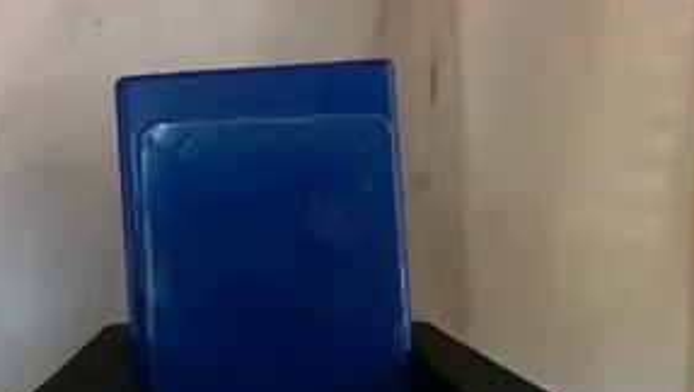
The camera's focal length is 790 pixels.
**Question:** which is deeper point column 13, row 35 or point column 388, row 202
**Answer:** point column 13, row 35

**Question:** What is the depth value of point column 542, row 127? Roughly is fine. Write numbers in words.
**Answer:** thirteen centimetres

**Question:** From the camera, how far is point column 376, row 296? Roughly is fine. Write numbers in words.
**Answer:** nine centimetres

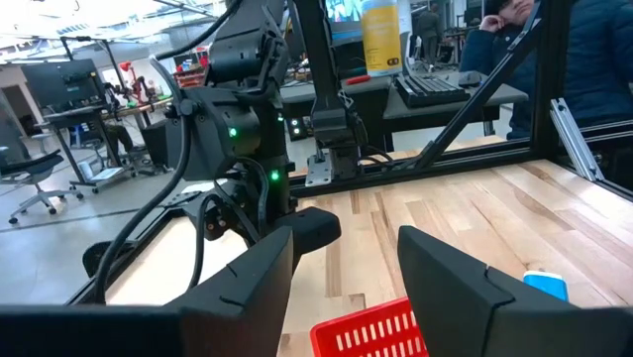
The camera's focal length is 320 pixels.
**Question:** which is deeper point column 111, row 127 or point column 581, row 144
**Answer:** point column 111, row 127

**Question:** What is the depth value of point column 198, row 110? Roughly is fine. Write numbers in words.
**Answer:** twenty-five centimetres

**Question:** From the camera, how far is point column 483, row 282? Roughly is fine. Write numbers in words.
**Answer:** seven centimetres

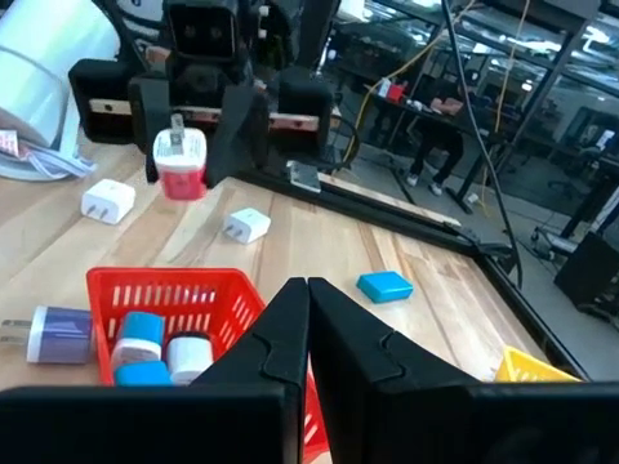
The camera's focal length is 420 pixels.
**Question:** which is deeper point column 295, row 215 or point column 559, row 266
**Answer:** point column 559, row 266

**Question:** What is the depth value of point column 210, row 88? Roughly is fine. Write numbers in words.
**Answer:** twenty-nine centimetres

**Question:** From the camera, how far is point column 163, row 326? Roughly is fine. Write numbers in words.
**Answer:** twenty-nine centimetres

